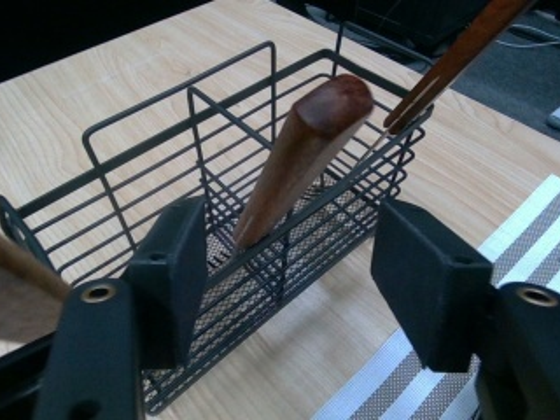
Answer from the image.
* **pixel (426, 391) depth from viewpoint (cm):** 23.8
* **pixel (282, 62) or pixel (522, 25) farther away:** pixel (522, 25)
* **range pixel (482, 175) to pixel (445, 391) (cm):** 19.8
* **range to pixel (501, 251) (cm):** 30.2
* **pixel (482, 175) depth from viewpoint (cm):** 35.2
